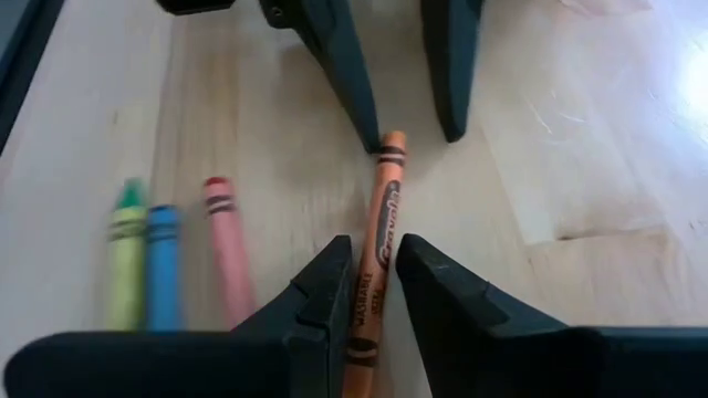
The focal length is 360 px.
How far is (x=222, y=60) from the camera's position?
15.2 cm

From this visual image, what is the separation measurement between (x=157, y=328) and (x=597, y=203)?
0.135 meters

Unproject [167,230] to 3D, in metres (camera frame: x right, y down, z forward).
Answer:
(-0.058, 0.011, 0.114)

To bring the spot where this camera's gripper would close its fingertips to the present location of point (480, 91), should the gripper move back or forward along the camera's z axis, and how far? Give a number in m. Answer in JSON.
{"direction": "forward", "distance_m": 0.025}

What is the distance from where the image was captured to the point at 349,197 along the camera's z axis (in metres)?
0.117

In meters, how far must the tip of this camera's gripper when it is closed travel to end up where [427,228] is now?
0.016

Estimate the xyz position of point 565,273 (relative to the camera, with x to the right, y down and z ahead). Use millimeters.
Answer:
(61, 22, 101)

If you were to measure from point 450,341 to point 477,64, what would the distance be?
109 millimetres

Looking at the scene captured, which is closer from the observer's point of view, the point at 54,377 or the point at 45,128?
the point at 54,377

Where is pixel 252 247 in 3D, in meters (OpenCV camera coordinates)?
(-0.030, 0.015, 0.112)

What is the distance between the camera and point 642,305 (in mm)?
96

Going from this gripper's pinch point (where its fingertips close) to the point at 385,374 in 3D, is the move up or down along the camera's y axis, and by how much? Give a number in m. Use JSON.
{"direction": "down", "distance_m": 0.027}

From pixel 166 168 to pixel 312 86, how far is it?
6.2 centimetres

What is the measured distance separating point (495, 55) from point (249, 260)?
120 millimetres

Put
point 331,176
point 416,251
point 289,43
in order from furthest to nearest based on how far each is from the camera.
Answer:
point 289,43, point 331,176, point 416,251

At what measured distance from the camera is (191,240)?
114 millimetres

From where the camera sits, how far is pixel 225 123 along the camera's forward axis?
0.135 meters

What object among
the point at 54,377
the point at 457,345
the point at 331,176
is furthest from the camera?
the point at 331,176

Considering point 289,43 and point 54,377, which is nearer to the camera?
point 54,377

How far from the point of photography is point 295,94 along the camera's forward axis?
0.140m

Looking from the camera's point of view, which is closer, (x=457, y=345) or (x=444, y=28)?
(x=457, y=345)

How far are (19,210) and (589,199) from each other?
0.190 m

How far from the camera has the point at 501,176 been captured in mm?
117

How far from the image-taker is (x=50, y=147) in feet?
0.448

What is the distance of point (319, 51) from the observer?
4.50 inches

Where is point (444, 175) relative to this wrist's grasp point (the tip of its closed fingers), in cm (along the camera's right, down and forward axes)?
(2.1, -2.6, 0.9)
